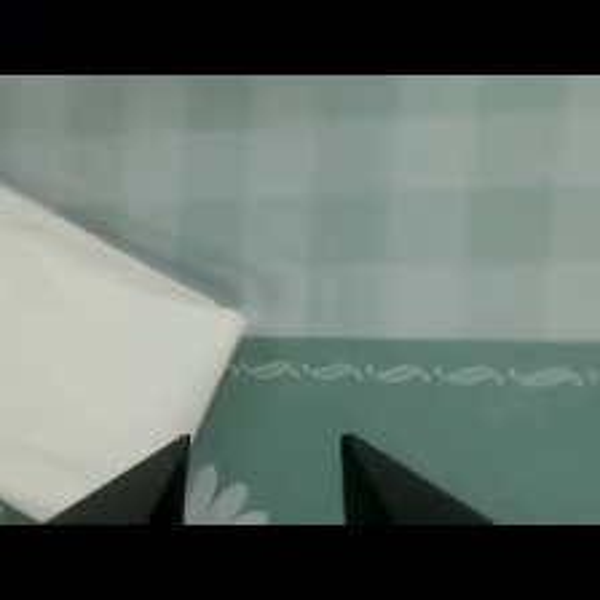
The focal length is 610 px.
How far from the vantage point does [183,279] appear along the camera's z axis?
361 millimetres

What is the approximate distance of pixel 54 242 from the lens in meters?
0.381

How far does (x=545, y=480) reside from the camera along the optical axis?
30.2 centimetres

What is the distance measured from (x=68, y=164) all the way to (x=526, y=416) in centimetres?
29.9

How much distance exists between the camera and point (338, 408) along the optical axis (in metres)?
0.337

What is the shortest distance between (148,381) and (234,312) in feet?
0.217

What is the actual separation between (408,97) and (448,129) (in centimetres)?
2.7

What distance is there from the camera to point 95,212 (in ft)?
1.236

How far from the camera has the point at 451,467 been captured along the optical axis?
318 mm

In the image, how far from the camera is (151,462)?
0.546 ft

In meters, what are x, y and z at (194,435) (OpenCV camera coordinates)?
(-0.039, 0.060, 0.360)

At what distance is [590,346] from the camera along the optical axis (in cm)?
29.4

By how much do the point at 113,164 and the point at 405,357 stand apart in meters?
0.206

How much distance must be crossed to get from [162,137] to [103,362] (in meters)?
0.138

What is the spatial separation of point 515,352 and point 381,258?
82 millimetres

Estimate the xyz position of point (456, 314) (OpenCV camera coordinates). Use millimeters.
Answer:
(100, -10, 314)

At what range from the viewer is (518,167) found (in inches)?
11.83

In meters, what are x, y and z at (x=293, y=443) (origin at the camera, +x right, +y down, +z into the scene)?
(0.019, 0.062, 0.347)
